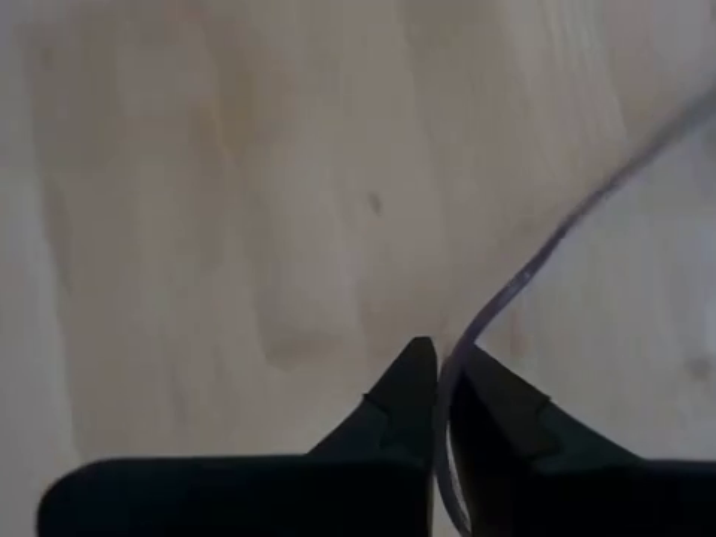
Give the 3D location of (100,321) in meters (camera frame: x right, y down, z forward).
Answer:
(-0.108, 0.022, 0.211)

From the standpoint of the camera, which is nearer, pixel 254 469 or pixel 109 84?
pixel 254 469

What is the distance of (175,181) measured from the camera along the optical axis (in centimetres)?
21.4

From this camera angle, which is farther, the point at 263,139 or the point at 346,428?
the point at 263,139

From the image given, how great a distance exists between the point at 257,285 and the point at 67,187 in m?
0.094

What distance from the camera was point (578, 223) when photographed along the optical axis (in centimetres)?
19.7

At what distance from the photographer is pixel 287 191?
209 millimetres

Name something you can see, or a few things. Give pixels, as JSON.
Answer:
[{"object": "plastic bag", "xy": [469, 336]}]

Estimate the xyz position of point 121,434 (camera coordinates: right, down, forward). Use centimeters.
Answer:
(-9.7, 6.9, 20.6)

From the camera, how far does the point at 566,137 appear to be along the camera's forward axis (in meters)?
0.201

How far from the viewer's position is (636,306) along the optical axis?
193mm

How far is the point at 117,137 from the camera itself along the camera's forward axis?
0.715ft

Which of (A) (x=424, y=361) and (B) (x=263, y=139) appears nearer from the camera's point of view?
(A) (x=424, y=361)

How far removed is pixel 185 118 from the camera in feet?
0.710

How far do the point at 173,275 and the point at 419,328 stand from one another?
0.348 feet

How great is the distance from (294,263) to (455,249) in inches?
2.67

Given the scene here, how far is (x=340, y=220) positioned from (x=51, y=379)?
138 mm

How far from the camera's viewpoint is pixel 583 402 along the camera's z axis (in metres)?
0.191
